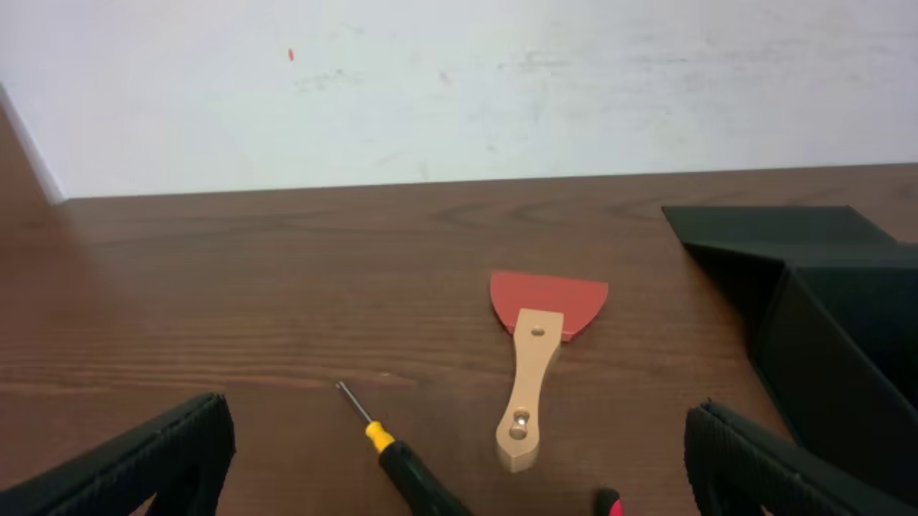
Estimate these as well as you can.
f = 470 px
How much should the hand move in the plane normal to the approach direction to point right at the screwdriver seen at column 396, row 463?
Move the gripper 0.036 meters left and 0.141 meters down.
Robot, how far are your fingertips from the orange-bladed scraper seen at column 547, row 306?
Distance is 0.276 meters.
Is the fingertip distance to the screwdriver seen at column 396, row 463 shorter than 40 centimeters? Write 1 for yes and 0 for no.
1
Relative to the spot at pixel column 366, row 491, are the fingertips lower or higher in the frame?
The fingertips are higher in the frame.
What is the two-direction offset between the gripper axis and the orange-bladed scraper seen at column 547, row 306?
Move 0.066 meters right and 0.120 meters down.
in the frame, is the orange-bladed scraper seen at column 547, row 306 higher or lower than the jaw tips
The orange-bladed scraper seen at column 547, row 306 is higher in the frame.
